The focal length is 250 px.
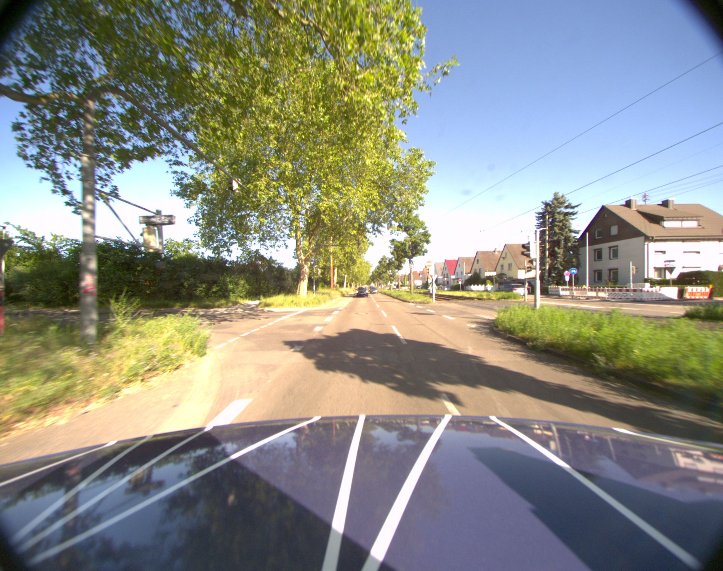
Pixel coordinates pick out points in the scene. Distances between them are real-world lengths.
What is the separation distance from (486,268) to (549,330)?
63883 mm

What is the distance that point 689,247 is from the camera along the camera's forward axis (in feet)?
90.3

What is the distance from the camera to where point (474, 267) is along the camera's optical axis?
71.2 meters

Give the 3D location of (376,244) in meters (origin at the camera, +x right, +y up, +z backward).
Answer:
(2.09, 6.87, -40.17)

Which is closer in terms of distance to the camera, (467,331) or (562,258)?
(467,331)

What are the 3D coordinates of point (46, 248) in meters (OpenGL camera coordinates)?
(-19.87, 2.48, -15.95)

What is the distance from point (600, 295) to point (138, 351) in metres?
31.1

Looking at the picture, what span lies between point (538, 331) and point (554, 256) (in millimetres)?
38858

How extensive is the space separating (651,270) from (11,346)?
145 feet

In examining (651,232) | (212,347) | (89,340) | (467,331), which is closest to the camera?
(89,340)

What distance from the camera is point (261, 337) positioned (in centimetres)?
820

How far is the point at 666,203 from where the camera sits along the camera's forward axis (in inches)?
1232

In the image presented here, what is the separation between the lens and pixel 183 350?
17.9 ft

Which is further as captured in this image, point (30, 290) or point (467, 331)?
point (30, 290)

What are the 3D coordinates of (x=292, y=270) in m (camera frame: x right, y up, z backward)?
(-11.73, 2.99, -42.30)

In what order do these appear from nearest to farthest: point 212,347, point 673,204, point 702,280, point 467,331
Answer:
point 212,347, point 467,331, point 702,280, point 673,204

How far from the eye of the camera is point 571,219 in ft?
112

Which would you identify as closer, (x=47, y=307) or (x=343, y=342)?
(x=343, y=342)

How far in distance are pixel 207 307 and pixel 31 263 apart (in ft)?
37.7

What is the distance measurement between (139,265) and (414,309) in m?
17.8

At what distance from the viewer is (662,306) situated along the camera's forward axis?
17472 mm

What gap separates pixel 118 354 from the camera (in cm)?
442

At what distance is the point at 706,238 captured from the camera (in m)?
27.2
